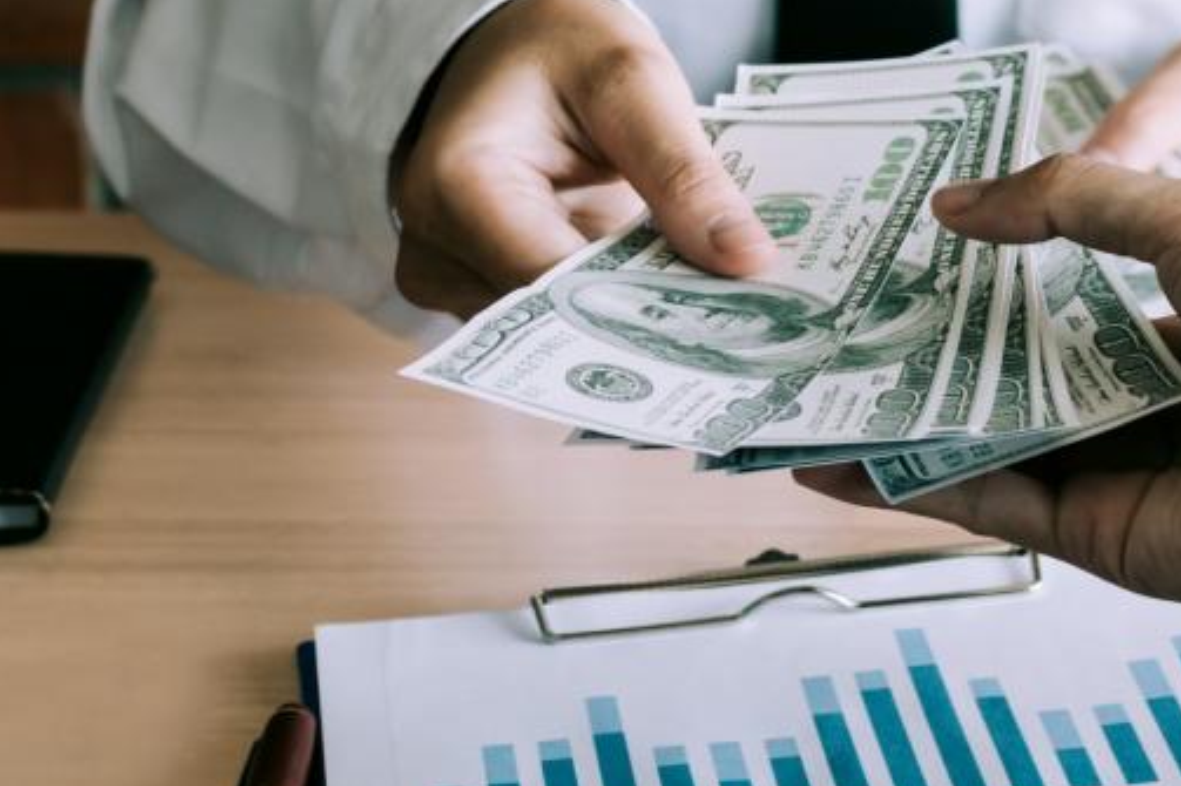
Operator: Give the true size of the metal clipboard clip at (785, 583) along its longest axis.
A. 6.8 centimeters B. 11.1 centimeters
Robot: B
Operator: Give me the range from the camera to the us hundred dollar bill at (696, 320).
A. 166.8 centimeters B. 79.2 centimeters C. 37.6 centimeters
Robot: B
